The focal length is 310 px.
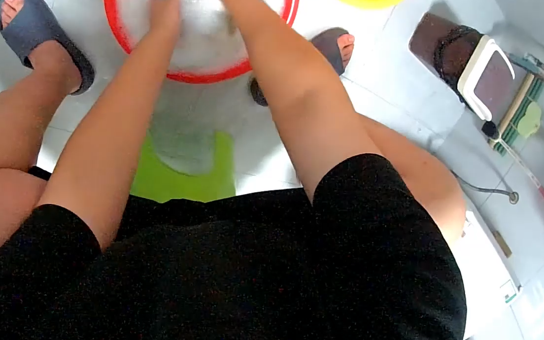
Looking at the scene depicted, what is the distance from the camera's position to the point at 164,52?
0.39 metres

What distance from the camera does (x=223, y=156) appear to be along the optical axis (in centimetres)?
71.3

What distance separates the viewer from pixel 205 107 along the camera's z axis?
747mm

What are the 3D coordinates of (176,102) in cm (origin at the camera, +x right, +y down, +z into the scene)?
(-22.9, -16.5, 69.8)

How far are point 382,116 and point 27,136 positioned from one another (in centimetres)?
98.1

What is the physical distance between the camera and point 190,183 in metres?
0.61

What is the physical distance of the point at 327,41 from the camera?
69.9 cm

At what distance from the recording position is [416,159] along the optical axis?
0.42 meters

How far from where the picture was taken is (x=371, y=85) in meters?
0.88

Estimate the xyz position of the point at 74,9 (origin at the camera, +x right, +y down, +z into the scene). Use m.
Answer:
(-0.381, -0.323, 0.449)

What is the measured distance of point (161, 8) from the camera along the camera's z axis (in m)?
0.42

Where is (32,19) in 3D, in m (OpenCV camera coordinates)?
(-0.449, -0.290, 0.395)

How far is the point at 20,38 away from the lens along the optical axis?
39.7cm
